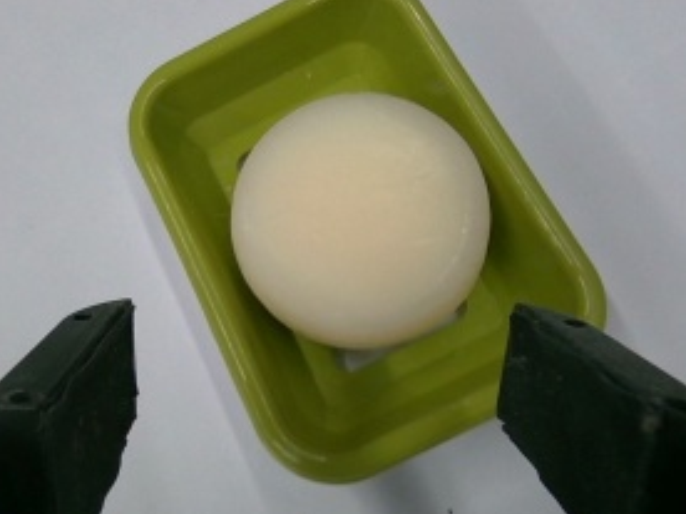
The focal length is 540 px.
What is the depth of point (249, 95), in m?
0.170
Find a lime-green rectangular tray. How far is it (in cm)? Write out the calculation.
Position in the image: (344, 420)
Opposite edges: (202, 305), (511, 144)
Size in the image = √((511 - 202)² + (305 - 144)²) = 348 px
Real size ≈ 8.9 cm
Depth = focal length · real size / size in the image = 540 · 8.9 / 348 = 13.8 cm
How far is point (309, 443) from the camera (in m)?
0.134
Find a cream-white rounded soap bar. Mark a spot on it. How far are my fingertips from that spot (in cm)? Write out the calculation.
Where the fingertips would meet: pixel (307, 334), depth ≈ 11.2 cm
Cream-white rounded soap bar: pixel (364, 197), depth ≈ 12.9 cm
Forward = object depth - fingertip depth = 12.9 - 11.2 = 1.7 cm
Right of the fingertips ≈ 1.5 cm
Down from the fingertips ≈ -3.2 cm
Straight-line distance = √(forward² + right² + down²) = √(1.7² + 1.5² + (-3.2)²) = 3.9 cm
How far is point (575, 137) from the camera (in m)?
0.169
